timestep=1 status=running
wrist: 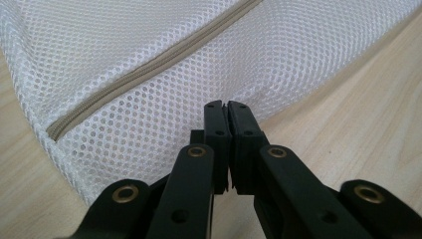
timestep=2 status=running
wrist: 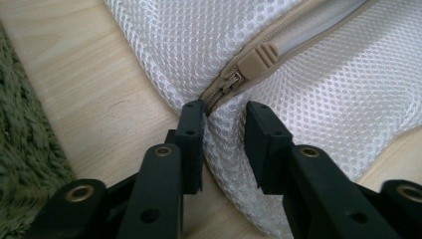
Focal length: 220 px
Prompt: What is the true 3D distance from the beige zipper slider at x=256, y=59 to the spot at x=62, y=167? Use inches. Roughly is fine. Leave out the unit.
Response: 4

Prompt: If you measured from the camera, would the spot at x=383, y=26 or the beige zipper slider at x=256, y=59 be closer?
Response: beige zipper slider at x=256, y=59

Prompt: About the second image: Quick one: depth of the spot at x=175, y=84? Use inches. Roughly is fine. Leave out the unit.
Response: 4

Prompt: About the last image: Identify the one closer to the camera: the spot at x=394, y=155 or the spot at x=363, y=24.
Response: spot at x=394, y=155

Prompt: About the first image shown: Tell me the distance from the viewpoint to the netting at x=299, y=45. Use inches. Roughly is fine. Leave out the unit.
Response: 5

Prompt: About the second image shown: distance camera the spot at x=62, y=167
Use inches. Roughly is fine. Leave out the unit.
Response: 4

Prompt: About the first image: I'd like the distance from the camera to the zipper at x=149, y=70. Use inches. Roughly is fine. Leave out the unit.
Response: 5

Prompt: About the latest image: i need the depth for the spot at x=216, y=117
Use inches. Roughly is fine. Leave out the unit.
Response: 4

